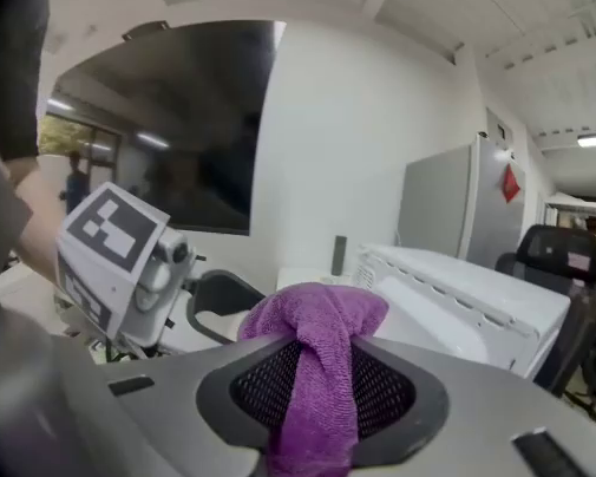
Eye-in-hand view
What is the distance between point (214, 207) and point (339, 178), measured point to point (cm)? Reply in plain English. -> Going straight from point (214, 207) to point (339, 178) covers 73.6 cm.
How far does point (214, 207) lie from the point of view of this shot (cm)? Reply in plain English. -> The depth of point (214, 207) is 46.9 cm.
Which one's further back, point (339, 178) or point (418, 325)? Reply in plain English. -> Of point (339, 178) and point (418, 325), the more remote from the camera is point (339, 178).
Find the distance between point (432, 325) and point (357, 185). Measure in cm. Reply in plain English. -> In the real scene, point (432, 325) and point (357, 185) are separated by 93.4 cm, point to point.
How far is point (446, 327) located from point (395, 143) (cm)? Reply in plain English. -> As the crow flies, point (446, 327) to point (395, 143) is 115.8 cm.
Check whether the distance from the camera to point (446, 327) is below 40 cm. (yes/no) -> Yes.
How far into the scene is point (395, 143), counting from the camera (cm)? Reply in plain English. -> Point (395, 143) sits 95.3 cm from the camera.
Estimate depth: point (432, 325). Measure in cm. Reply in plain English. -> Point (432, 325) has a depth from the camera of 18.2 cm.
